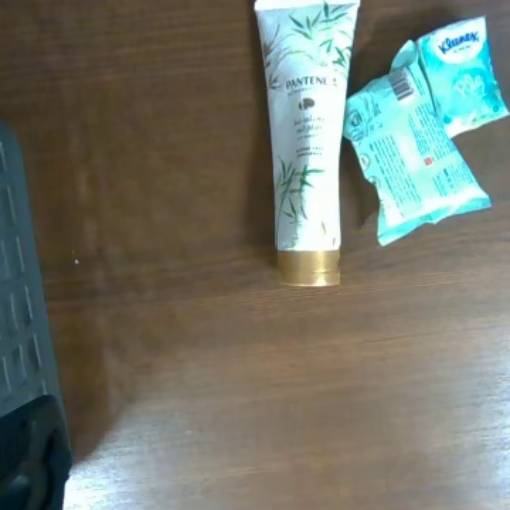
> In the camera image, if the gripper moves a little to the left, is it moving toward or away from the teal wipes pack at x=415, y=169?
Away from.
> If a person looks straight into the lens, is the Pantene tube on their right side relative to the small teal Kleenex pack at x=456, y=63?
Yes.
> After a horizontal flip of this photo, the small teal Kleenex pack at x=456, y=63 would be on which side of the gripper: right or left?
Left.
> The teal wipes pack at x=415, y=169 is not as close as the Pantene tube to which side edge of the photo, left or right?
Left.
